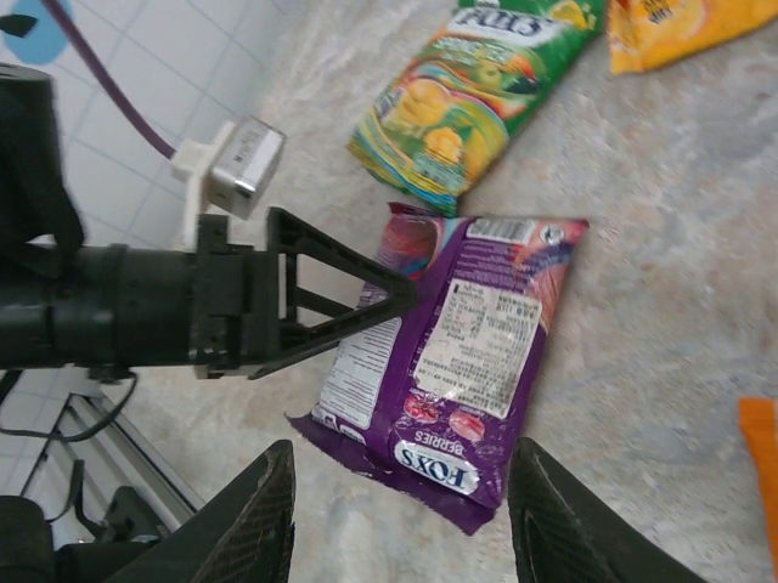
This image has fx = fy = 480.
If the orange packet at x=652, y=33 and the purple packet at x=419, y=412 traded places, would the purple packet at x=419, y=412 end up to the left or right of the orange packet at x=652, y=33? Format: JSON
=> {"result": "right"}
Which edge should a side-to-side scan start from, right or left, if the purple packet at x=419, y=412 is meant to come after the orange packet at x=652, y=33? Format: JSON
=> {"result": "right"}
